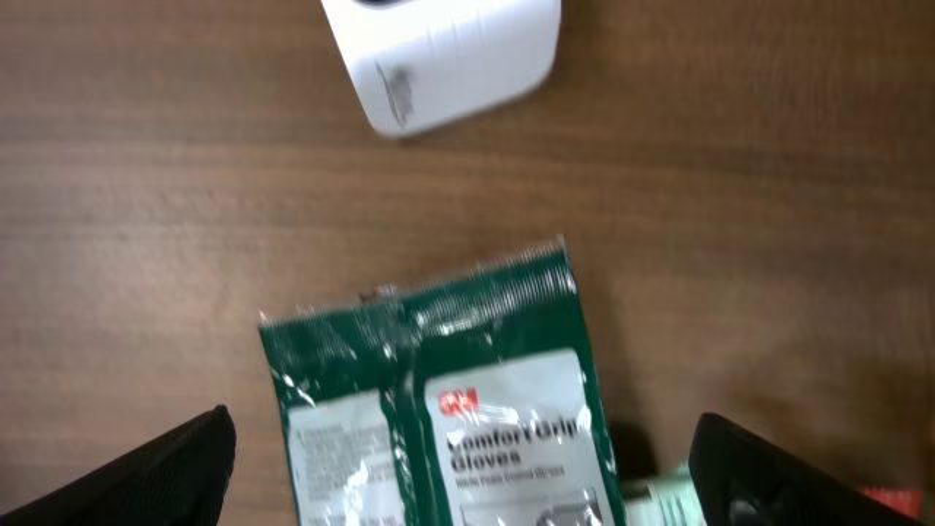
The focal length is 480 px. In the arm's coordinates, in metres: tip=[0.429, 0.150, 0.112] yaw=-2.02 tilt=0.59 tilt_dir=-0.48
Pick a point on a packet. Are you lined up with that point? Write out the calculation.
Packet: pixel (436, 379)
Spot straight below the gripper: (459, 390)
Offset right in the image ≈ -0.010 m
Offset up in the image ≈ 0.004 m
Image right, in the arm's axes = (cos(yaw), sin(yaw)) = (cos(-2.02), sin(-2.02)) = (-0.434, -0.901)
Image up, in the arm's axes = (-sin(yaw), cos(yaw)) = (0.901, -0.434)
Move = offset right × image right + offset up × image up = -0.010 × (-0.434, -0.901) + 0.004 × (0.901, -0.434) = (0.008, 0.007) m
Target = tip + move = (0.429, 0.150) + (0.008, 0.007) = (0.437, 0.157) m
Length of the move = √(0.008² + 0.007²) = 0.011 m
Lined up (within 0.02 m)? 0.011 < 0.02, so yes
